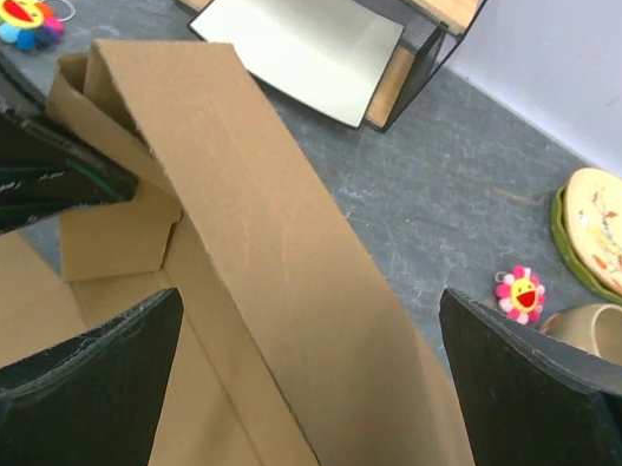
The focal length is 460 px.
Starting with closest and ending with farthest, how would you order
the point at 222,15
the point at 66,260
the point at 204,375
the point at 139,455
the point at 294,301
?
the point at 139,455 < the point at 294,301 < the point at 66,260 < the point at 204,375 < the point at 222,15

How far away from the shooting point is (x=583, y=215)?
0.63 m

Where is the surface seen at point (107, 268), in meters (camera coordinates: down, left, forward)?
(0.023, 0.131, 0.298)

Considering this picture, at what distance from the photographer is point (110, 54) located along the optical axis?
0.14 m

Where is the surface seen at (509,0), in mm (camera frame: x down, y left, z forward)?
(-310, -265, 609)

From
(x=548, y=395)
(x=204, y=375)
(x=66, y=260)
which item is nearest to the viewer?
(x=548, y=395)

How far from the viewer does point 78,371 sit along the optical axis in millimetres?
85

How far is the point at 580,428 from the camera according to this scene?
7.0 centimetres

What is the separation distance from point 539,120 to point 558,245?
0.741 feet

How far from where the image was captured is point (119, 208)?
242 millimetres

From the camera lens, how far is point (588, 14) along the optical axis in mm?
587

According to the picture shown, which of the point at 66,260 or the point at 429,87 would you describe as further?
the point at 429,87

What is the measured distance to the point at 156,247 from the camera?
296 mm

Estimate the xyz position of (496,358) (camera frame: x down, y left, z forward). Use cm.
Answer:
(2.8, -4.1, 10.2)

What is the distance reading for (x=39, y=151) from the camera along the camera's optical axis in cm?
17.7

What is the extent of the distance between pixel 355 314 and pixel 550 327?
1.419 ft

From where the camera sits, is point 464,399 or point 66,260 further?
point 66,260

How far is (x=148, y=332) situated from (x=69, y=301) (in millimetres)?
233

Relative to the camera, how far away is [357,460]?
0.13 m

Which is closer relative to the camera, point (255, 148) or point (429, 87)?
point (255, 148)

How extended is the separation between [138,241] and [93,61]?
5.84 inches

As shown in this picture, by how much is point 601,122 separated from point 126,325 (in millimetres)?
789

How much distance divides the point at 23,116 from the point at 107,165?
49 millimetres
